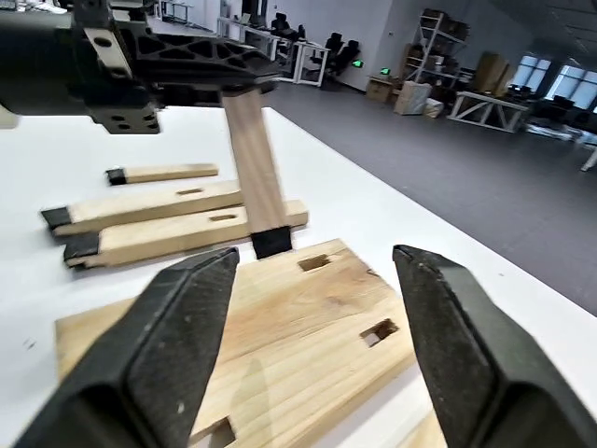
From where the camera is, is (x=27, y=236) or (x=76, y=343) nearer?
(x=76, y=343)

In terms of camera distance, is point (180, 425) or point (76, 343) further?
point (76, 343)

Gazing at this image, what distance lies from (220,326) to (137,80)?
0.430 ft

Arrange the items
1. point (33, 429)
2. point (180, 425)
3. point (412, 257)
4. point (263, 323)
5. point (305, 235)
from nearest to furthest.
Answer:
point (33, 429) → point (180, 425) → point (412, 257) → point (263, 323) → point (305, 235)

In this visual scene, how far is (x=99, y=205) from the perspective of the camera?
11.43 inches

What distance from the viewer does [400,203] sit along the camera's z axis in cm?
49.0

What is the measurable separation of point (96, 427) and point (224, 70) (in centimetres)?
16.3

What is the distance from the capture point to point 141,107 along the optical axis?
142mm

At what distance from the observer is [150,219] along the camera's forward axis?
309 millimetres

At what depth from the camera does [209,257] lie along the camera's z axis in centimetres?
8.6

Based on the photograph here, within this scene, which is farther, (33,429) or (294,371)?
(294,371)

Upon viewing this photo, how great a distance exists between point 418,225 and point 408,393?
276 mm

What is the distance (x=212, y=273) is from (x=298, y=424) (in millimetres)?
125

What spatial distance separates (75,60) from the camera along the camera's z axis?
0.132 meters

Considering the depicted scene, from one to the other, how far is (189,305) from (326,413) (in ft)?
0.455

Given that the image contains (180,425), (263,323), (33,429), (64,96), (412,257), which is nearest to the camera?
(33,429)

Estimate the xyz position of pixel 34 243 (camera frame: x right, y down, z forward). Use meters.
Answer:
(-0.256, 0.005, 0.264)

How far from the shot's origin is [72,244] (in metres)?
0.247

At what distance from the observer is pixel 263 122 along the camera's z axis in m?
0.176

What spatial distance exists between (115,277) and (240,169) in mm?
166

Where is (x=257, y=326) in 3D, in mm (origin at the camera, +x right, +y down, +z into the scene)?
(-36, 65, 208)

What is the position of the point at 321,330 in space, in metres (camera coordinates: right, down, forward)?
(0.011, 0.071, 0.216)

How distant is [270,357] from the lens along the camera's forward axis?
19.0 centimetres
